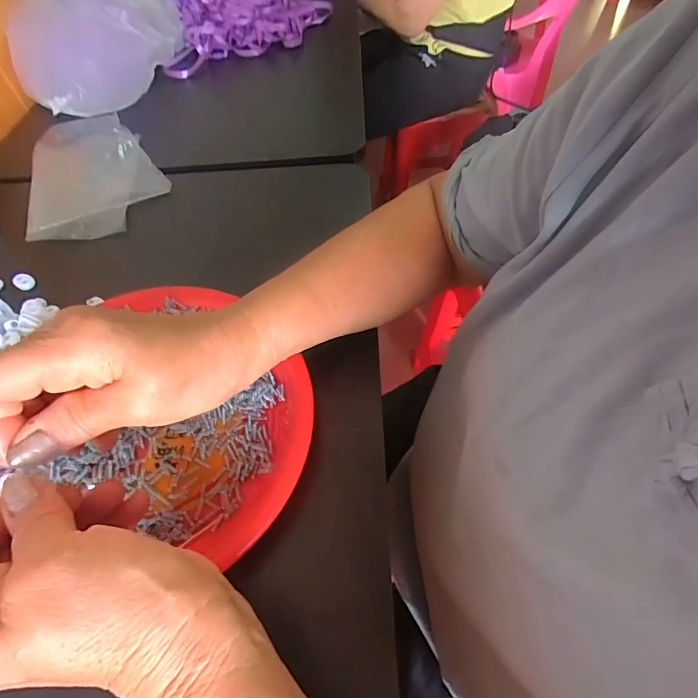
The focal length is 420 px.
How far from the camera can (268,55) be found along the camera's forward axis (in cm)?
70.7

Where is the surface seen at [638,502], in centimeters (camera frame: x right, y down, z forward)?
(12.2, 6.5, 17.8)

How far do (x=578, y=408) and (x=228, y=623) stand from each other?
0.602ft

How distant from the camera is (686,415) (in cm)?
17.1

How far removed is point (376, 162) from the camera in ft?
4.42

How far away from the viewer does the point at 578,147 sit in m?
0.21

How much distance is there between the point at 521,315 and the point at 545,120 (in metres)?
0.11

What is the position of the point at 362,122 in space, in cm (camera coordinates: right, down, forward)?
(2.4, -41.4, 77.3)

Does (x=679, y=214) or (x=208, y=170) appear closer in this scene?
(x=679, y=214)

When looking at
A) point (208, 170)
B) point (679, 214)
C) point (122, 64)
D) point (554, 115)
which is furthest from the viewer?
point (122, 64)

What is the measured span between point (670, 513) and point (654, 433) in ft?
0.10

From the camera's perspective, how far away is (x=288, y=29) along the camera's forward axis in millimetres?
709

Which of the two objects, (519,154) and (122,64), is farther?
(122,64)

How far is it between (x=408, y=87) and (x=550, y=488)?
115.9 centimetres

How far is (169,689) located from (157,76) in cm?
76.5

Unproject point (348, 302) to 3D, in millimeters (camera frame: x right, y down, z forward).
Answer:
(0, -32, 286)

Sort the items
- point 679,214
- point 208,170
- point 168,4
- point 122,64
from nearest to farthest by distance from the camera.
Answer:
point 679,214
point 208,170
point 122,64
point 168,4

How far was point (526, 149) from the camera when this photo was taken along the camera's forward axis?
24.7 cm

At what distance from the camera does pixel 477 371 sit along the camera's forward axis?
0.30 meters

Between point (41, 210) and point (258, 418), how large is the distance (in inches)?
13.64

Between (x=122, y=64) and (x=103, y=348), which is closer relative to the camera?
(x=103, y=348)

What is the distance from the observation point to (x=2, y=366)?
17.8cm

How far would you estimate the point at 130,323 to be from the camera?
196 mm
